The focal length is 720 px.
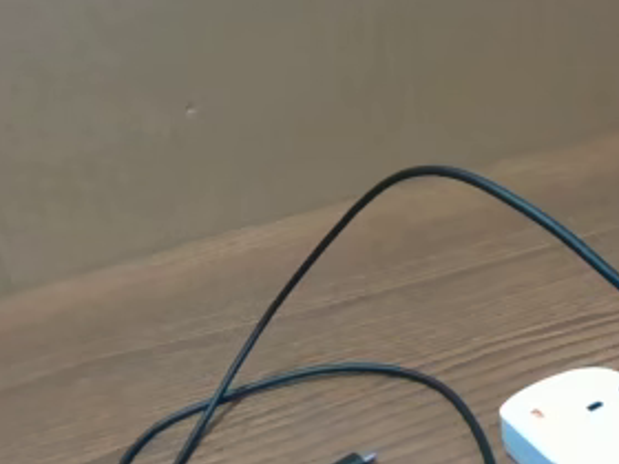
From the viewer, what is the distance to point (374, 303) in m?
0.481

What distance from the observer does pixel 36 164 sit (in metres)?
0.587

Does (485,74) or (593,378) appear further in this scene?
(485,74)

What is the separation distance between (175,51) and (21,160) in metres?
0.156

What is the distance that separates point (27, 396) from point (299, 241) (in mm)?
238

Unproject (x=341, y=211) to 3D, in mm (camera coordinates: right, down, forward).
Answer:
(27, -18, 622)

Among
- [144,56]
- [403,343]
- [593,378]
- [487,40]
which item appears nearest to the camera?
[593,378]

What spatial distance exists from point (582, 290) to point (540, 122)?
0.242 metres

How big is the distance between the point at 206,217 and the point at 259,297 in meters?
0.131

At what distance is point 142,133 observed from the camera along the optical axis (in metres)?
0.591

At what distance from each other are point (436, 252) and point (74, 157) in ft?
0.999

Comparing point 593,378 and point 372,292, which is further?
point 372,292

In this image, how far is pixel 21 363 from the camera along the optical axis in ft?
1.679

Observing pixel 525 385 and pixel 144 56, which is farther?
pixel 144 56

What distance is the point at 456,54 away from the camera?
0.608 metres

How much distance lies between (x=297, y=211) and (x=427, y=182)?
0.118m

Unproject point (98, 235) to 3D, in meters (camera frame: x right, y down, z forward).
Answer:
(-0.184, 0.003, 0.617)

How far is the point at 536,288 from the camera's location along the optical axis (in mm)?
458

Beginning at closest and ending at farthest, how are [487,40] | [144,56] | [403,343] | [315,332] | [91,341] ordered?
[403,343]
[315,332]
[91,341]
[144,56]
[487,40]

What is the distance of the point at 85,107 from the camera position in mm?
576

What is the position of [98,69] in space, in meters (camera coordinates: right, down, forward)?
(-0.169, -0.130, 0.567)

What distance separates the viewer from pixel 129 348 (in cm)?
49.8

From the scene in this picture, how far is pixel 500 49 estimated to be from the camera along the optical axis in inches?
24.14
